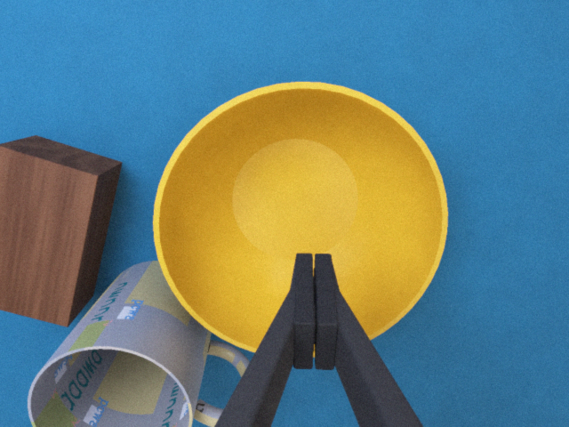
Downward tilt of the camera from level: 71°
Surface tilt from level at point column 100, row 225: 90°
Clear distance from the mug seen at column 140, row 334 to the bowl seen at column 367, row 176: 0.010 m
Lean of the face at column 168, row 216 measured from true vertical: 11°
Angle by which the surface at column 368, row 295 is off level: 66°
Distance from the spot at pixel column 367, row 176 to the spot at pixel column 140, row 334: 0.160 m
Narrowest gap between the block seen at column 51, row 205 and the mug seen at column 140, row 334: 0.008 m
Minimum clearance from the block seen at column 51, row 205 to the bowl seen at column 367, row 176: 0.041 m
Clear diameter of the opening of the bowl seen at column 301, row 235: 0.147 m
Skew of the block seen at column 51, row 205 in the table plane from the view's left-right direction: 71°
